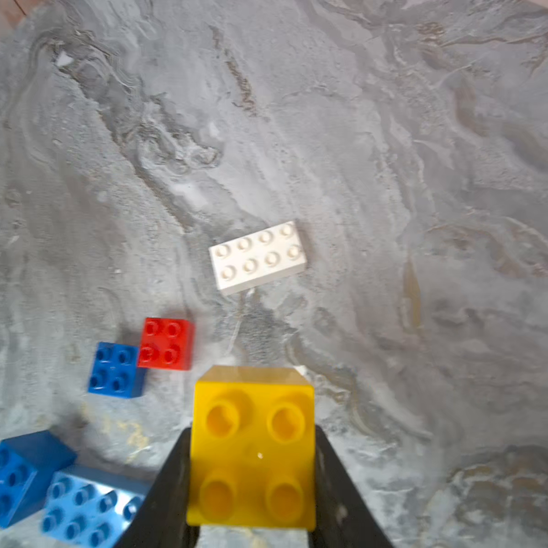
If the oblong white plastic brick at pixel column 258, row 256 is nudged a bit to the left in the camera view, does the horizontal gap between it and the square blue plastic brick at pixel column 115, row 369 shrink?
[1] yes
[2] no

[1] yes

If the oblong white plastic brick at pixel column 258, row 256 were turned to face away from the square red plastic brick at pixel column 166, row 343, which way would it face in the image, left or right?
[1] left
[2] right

[2] right

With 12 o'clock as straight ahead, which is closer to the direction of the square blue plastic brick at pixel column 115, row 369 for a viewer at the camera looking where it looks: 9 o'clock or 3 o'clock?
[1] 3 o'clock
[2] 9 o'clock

[2] 9 o'clock

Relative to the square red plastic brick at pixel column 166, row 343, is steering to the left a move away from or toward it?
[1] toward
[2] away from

[1] toward

